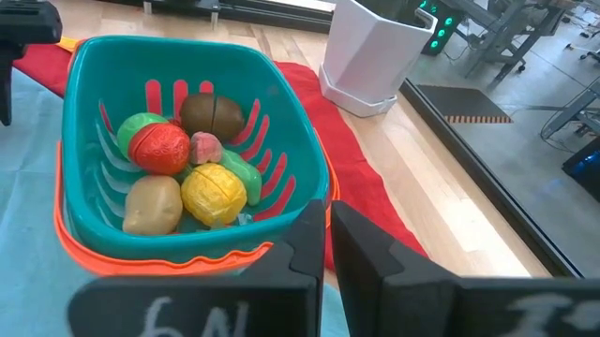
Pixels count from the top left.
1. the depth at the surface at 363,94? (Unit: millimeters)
442 millimeters
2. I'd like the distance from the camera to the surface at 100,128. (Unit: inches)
10 inches
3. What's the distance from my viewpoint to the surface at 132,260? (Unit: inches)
6 inches
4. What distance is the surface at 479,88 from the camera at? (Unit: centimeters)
326 centimeters
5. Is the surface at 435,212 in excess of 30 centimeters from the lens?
yes
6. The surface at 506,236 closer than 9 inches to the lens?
no
